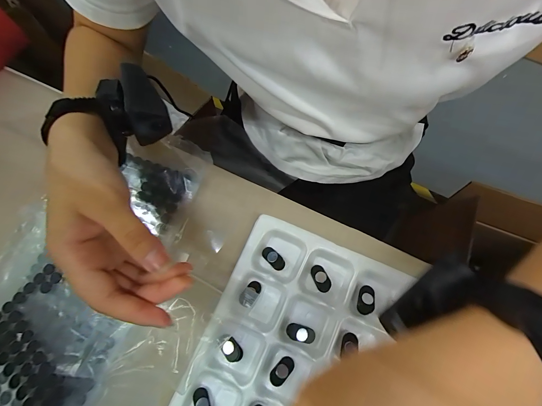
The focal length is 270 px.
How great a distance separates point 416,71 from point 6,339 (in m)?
0.387

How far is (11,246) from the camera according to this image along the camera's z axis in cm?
26.5

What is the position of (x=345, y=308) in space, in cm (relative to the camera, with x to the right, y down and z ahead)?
(6.2, 8.8, 22.5)

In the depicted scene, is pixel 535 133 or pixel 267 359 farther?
pixel 535 133

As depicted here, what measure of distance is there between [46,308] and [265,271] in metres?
0.199

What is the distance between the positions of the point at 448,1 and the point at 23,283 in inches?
15.21

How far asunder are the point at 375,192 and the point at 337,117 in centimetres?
18.8

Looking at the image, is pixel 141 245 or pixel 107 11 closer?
pixel 141 245

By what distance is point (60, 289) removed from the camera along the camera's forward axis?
0.816 ft

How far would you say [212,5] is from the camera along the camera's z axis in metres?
0.190

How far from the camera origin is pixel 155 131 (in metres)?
0.203

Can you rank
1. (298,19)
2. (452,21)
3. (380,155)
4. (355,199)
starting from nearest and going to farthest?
(452,21) → (298,19) → (380,155) → (355,199)

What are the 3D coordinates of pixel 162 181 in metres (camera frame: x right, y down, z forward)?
(-0.111, -0.021, 0.276)

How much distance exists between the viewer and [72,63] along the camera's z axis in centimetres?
25.2

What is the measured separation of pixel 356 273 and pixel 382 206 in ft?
0.698

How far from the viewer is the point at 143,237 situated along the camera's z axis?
0.508 ft

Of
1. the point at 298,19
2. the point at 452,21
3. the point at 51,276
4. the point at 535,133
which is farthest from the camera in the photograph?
the point at 535,133

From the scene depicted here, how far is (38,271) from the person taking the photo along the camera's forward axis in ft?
0.842

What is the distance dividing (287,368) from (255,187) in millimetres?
163

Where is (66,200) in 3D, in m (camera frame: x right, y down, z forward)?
(-0.111, -0.001, 0.147)

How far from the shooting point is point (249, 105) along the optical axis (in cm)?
36.7

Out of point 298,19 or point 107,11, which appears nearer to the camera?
point 298,19

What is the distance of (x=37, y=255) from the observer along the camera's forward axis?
26.1cm
